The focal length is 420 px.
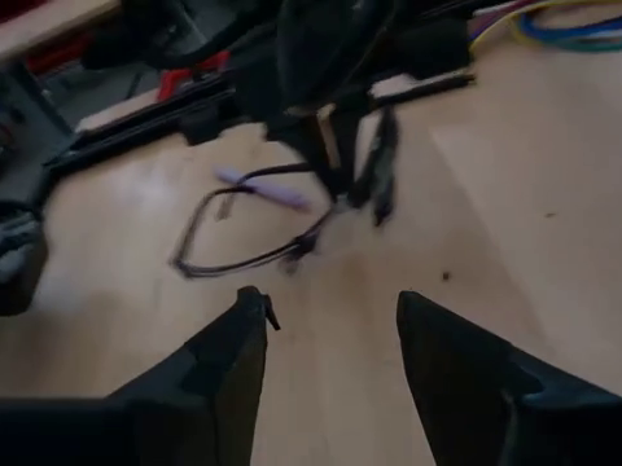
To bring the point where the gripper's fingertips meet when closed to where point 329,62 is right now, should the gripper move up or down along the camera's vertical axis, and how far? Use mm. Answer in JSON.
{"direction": "up", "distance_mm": 98}

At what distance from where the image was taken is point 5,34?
1.894 meters

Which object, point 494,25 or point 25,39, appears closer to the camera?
point 494,25

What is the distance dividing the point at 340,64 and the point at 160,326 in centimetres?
24.3

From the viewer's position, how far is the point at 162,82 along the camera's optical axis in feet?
2.126

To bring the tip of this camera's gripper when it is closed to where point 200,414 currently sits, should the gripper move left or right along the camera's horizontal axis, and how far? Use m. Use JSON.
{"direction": "left", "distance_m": 0.019}

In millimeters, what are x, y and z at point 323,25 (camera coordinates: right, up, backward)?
(5, 94, -189)

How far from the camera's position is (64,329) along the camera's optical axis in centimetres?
36.3

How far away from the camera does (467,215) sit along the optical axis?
0.998 ft

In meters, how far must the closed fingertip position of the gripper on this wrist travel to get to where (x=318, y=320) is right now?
0.180

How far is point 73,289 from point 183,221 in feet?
0.413

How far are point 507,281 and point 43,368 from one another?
0.364m

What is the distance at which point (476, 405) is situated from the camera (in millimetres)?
68

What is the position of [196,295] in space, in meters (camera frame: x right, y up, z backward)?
(-0.094, -0.051, -0.338)

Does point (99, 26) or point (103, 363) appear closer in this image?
point (103, 363)

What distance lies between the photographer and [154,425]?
0.039 meters

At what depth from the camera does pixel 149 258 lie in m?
0.391

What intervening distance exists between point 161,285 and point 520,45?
412mm

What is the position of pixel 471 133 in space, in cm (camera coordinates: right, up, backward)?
(13.4, 8.4, -36.0)

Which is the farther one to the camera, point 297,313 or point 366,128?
point 366,128

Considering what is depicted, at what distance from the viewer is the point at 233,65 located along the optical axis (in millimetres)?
208

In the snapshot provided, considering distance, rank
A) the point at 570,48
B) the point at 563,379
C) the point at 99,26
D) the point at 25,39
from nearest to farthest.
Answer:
the point at 563,379 → the point at 570,48 → the point at 25,39 → the point at 99,26

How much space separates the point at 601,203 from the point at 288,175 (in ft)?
0.814

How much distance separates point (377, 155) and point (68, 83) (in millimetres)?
3817

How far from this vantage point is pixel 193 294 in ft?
1.116

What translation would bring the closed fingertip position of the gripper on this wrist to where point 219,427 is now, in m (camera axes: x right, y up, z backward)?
(-0.018, -0.009, 0.049)

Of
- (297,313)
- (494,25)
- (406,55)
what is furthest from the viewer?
(494,25)
